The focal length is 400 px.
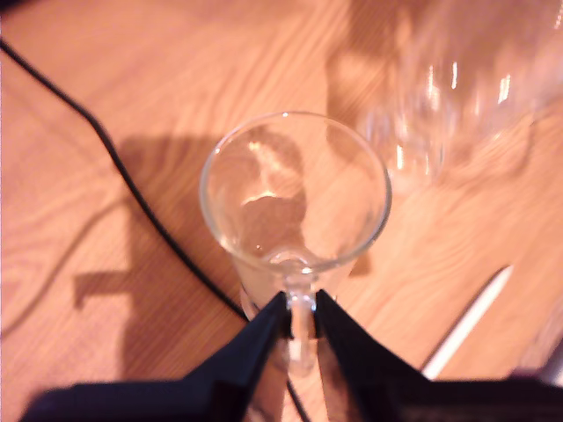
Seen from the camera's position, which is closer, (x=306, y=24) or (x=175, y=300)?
(x=175, y=300)

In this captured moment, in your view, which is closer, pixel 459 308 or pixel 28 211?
pixel 28 211

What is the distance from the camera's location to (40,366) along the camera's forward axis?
0.23 metres

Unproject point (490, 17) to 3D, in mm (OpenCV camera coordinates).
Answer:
(168, -171, 338)

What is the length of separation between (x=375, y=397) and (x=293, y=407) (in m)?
0.21

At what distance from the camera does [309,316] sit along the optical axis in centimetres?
12.1

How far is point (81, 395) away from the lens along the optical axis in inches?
2.23

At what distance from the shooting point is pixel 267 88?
296 millimetres

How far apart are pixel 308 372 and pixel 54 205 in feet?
0.63

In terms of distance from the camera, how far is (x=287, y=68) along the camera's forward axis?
301mm

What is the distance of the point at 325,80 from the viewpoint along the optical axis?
30.4cm

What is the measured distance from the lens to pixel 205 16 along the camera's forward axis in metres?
0.30

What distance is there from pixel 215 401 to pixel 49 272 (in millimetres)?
236

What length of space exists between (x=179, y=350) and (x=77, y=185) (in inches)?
4.95

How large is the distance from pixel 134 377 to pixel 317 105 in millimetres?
222

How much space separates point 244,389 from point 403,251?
0.23 meters

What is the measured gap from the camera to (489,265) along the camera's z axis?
11.43 inches

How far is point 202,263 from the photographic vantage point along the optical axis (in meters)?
0.26

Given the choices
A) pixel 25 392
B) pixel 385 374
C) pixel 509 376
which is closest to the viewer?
pixel 385 374

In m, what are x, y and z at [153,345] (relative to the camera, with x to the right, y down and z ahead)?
(-0.085, 0.078, 0.246)

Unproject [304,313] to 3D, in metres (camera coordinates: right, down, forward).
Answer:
(0.004, 0.028, 0.120)

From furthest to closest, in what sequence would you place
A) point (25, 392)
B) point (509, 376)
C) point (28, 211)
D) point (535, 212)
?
point (535, 212) > point (509, 376) > point (28, 211) > point (25, 392)

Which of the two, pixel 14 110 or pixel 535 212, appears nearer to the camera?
pixel 14 110
